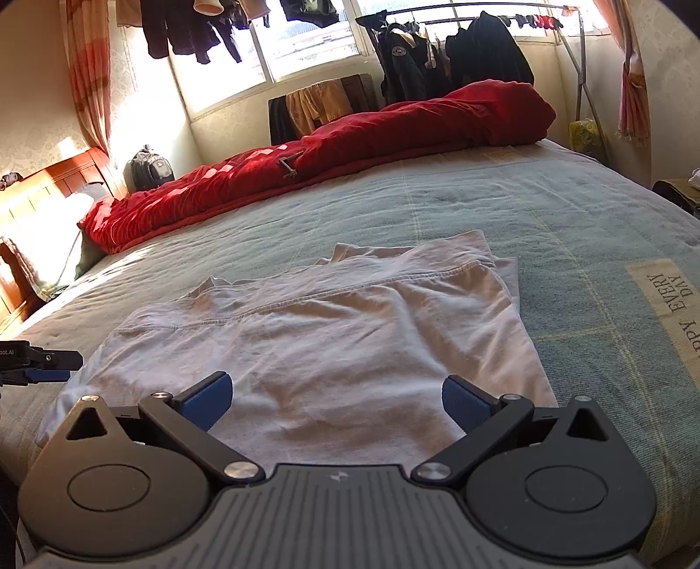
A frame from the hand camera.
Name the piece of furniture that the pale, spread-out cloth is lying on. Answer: On the bed
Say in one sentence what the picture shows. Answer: A robot gripper faces a pale garment laid out on a bed, with a rolled red quilt behind it and clothes hanging near bright windows.
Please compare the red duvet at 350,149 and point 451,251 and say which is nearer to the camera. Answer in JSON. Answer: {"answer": "point 451,251"}
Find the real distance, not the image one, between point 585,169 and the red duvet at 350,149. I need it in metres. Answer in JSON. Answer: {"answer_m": 0.575}
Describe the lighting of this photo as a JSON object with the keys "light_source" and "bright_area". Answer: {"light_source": "daylight through the windows", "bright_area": "the windows at the top of the picture"}
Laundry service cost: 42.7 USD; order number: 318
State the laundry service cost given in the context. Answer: The laundry service cost is 42.7 USD.
